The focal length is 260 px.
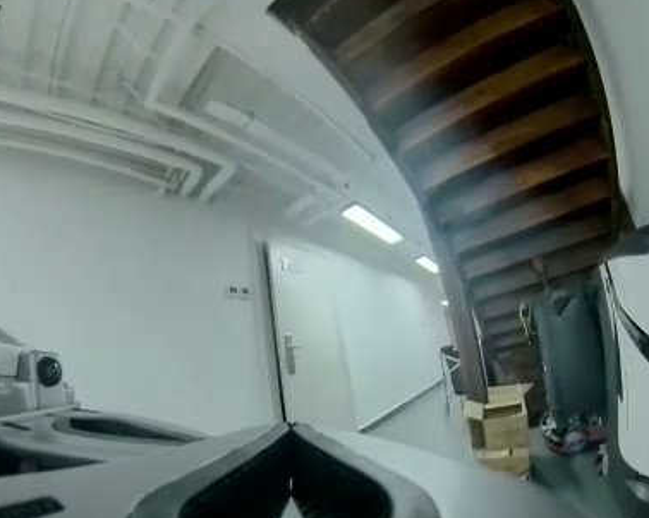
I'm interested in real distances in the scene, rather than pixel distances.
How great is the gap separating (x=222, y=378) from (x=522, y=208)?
2.315 meters

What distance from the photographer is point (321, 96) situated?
1.477 metres

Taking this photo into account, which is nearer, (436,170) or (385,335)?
(436,170)

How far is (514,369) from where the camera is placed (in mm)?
2325

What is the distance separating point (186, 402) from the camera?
1.282 meters

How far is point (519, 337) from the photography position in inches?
87.17

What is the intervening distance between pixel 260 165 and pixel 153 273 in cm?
118.0

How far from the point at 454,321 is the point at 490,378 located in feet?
3.898

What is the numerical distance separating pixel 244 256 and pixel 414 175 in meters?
1.410

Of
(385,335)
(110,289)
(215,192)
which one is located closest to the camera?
(110,289)

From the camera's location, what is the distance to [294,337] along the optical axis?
2093 millimetres

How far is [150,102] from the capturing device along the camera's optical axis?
3.640ft

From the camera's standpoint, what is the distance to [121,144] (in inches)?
48.65

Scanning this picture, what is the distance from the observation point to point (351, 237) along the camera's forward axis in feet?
11.694

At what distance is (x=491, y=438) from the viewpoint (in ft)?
3.678

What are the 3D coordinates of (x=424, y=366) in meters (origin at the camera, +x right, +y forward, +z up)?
(1.758, 4.086, -1.796)

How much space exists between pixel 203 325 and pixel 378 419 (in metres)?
2.281

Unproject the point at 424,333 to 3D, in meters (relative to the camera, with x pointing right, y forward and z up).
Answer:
(1.873, 4.516, -1.338)

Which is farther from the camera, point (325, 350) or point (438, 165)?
point (325, 350)

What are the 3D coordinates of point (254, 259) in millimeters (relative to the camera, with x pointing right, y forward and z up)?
(-591, 2150, -1)

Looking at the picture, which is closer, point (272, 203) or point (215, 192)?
point (215, 192)

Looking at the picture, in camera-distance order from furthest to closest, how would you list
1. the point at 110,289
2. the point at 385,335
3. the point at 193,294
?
1. the point at 385,335
2. the point at 193,294
3. the point at 110,289

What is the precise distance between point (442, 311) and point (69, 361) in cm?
644.5
